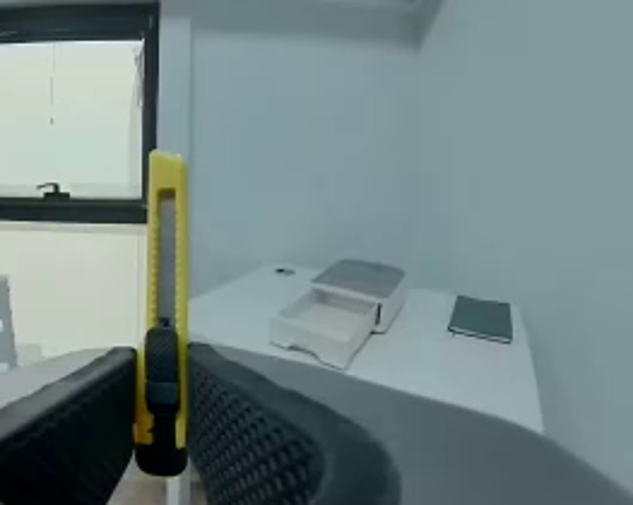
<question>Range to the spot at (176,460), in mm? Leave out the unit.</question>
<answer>109</answer>
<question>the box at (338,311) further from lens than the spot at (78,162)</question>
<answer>no</answer>
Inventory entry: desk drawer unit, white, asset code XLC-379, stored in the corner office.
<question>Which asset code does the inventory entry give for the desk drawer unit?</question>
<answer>The asset code given is XLC-379.</answer>
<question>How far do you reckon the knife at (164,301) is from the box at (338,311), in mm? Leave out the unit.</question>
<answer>855</answer>
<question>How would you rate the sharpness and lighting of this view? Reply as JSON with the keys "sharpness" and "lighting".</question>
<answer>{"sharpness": "slightly soft", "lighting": "even, with a cool tint"}</answer>
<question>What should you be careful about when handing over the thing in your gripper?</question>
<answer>Keep the blade retracted and pointed away from people.</answer>
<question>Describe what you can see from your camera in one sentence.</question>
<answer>A black gripper holds a yellow utility knife upright in front of a white table with an open-drawer box and a dark notebook on it, near a window.</answer>
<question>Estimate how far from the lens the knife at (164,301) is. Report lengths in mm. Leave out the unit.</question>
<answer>108</answer>
